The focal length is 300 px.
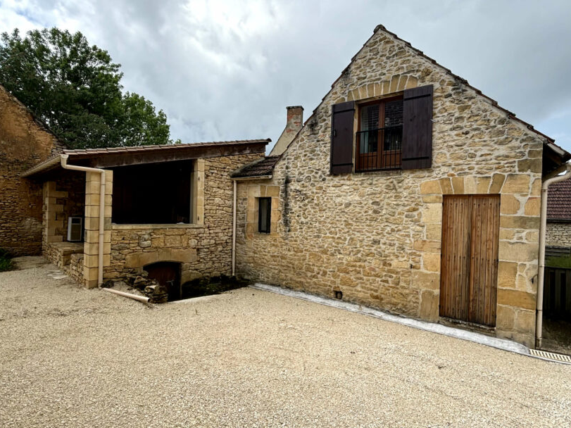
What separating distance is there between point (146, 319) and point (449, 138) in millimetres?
6139

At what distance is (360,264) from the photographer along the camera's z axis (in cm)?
628

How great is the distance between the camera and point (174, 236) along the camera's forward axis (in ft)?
24.5

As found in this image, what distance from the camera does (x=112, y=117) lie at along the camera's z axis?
17.1m

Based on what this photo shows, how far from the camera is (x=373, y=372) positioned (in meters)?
3.60

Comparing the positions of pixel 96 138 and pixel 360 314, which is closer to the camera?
pixel 360 314

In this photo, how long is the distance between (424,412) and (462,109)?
15.5 ft

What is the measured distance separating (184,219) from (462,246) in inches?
275

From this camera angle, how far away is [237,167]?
28.5 feet

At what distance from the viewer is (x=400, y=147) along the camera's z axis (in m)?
5.91

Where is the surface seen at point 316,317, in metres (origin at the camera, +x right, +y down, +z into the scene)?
(0.59, 1.95, 5.58)

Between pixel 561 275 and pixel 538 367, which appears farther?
pixel 561 275

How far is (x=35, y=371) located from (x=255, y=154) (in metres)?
7.08

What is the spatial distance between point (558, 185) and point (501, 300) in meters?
10.8

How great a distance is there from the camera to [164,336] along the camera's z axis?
4.41 metres

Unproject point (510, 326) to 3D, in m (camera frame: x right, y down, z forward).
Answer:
(3.65, 1.83, 4.74)

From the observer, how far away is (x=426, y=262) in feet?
17.9

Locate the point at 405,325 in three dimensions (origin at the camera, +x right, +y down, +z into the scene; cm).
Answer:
(221, 204, 539)

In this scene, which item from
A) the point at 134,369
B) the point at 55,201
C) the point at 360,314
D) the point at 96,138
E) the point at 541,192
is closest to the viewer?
the point at 134,369

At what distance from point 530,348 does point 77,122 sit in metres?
18.7

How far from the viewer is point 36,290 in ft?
20.6

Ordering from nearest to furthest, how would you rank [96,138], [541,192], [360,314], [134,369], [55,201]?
[134,369]
[541,192]
[360,314]
[55,201]
[96,138]
